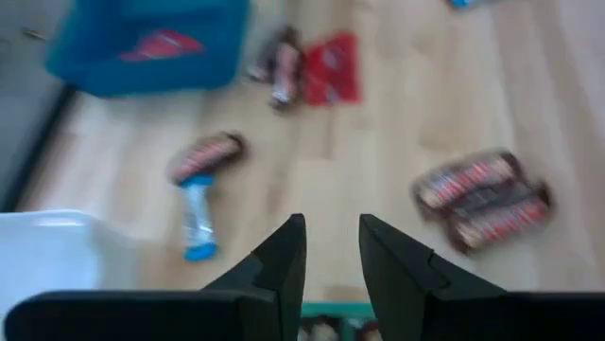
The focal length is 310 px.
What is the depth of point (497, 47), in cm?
34.6
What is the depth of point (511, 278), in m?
0.253
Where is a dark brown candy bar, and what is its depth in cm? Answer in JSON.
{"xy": [490, 170], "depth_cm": 27.1}
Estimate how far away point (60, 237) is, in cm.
33.0
